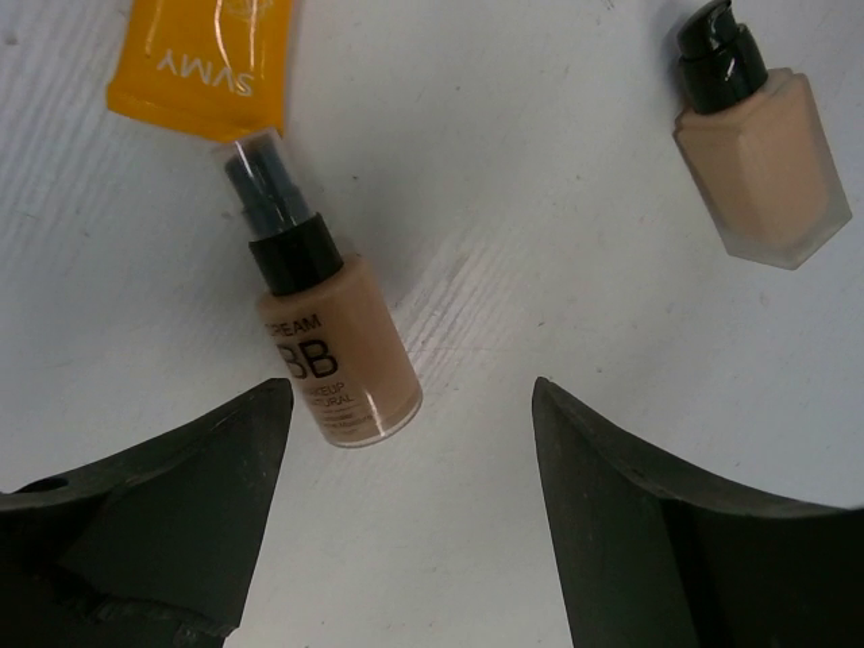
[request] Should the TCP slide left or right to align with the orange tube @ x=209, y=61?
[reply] left
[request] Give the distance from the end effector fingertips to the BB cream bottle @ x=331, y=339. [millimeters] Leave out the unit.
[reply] 26
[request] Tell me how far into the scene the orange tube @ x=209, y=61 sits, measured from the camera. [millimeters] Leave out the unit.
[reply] 136
